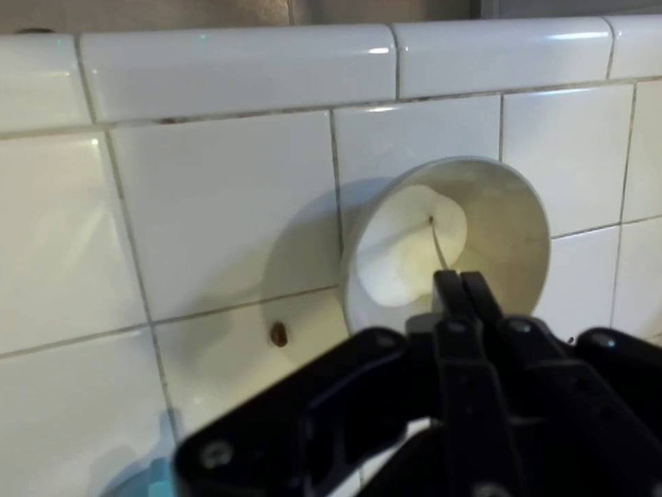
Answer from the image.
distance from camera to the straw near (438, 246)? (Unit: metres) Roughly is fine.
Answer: 0.32
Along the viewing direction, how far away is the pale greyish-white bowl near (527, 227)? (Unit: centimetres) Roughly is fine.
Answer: 30
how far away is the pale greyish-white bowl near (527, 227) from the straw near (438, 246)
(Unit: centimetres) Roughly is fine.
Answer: 6
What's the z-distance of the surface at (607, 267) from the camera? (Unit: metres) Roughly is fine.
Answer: 0.38
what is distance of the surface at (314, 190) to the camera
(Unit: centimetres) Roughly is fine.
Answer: 29
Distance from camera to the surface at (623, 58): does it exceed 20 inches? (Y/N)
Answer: N
